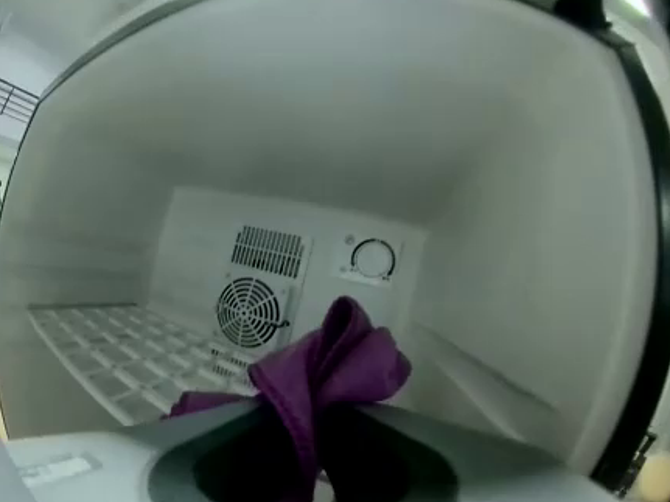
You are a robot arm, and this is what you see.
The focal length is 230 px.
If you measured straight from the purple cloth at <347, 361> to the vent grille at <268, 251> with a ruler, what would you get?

~19.2 cm

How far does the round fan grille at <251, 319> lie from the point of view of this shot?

~25.6 cm

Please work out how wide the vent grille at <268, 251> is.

~4.8 cm

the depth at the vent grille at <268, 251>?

~26.5 cm

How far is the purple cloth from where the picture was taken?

~9.6 cm

